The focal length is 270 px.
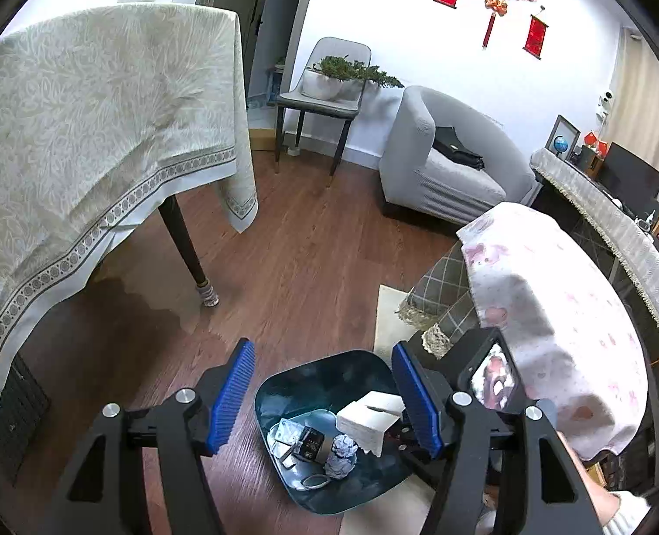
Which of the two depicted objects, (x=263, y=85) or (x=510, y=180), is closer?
(x=510, y=180)

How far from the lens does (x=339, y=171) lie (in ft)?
5.144

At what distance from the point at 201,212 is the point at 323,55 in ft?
3.786

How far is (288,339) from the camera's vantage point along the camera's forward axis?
0.718 m

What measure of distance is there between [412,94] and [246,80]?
1953 millimetres

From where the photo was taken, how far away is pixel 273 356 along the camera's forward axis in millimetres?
672

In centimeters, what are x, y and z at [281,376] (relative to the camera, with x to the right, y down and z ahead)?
(-7.0, 16.1, 36.7)

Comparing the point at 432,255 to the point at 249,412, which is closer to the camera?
the point at 249,412

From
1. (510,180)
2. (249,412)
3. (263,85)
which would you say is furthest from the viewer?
(263,85)

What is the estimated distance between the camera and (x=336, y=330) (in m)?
0.773

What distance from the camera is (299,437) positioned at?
504 mm

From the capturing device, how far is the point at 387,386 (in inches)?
16.09

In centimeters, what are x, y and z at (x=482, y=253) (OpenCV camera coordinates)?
(20.1, -2.0, 31.1)

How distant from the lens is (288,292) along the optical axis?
0.836m

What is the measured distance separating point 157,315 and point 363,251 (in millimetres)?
777

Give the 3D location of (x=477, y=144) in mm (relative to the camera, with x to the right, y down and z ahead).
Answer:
(869, -722, 1273)

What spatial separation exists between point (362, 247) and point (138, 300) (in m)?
0.851

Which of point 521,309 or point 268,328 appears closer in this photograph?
point 521,309

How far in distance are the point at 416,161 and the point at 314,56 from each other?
942 millimetres

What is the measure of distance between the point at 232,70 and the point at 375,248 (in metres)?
0.884

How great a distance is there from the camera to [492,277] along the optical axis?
283mm

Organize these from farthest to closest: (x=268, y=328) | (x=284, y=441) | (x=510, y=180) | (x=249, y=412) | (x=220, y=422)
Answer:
(x=510, y=180) → (x=268, y=328) → (x=249, y=412) → (x=284, y=441) → (x=220, y=422)

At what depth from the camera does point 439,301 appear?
43.8 centimetres
